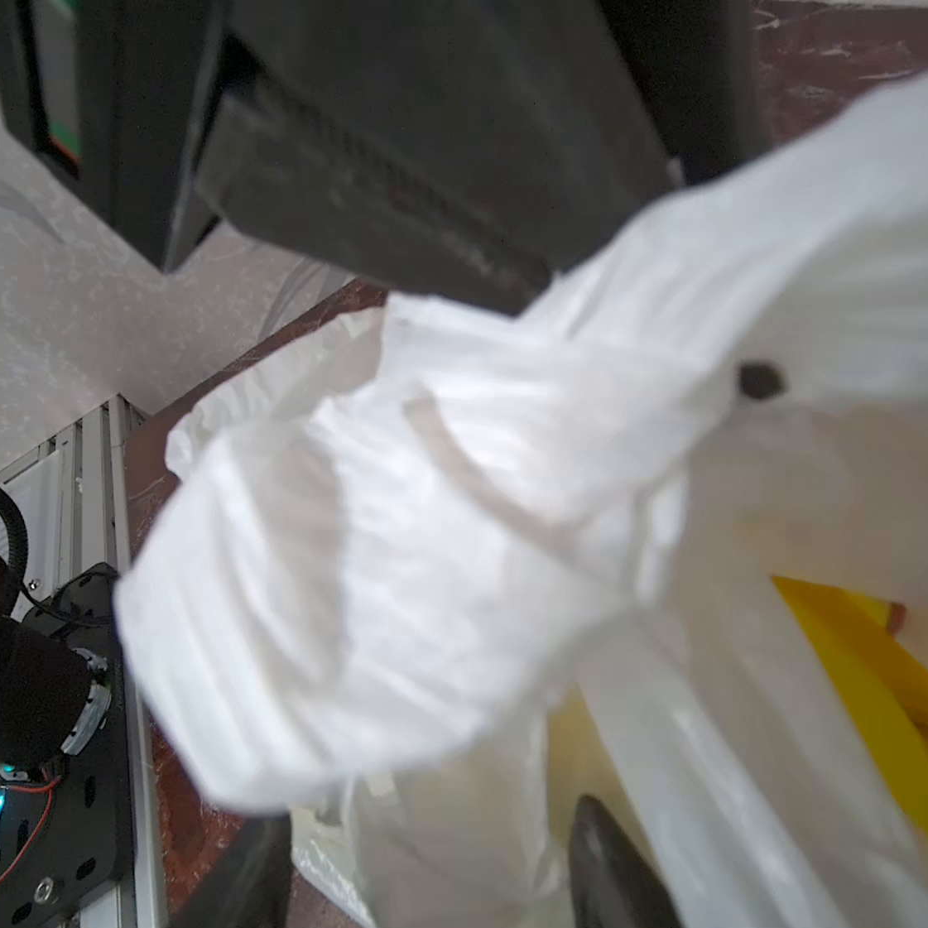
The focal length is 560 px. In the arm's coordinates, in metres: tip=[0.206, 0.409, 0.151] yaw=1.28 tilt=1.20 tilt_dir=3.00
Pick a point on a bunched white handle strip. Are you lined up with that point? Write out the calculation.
Bunched white handle strip: pixel (421, 534)
Where the gripper would land, going straight down: (427, 818)
Error right in the picture ≈ 0.025 m
Error up in the picture ≈ 0.005 m
Picture right, in the arm's axes = (cos(yaw), sin(yaw)) = (cos(1.28), sin(1.28)) = (0.287, 0.958)
Picture up, in the arm's axes = (-sin(yaw), cos(yaw)) = (-0.958, 0.287)
Move = error right * picture right + error up * picture up = 0.025 * (0.287, 0.958) + 0.005 * (-0.958, 0.287) = (0.002, 0.025) m
Target = tip + move = (0.206, 0.409) + (0.002, 0.025) = (0.208, 0.434) m
Length of the move = sqrt(0.002^2 + 0.025^2) = 0.025 m
Lined up (within 0.02 m)? 0.025 >= 0.02, so no
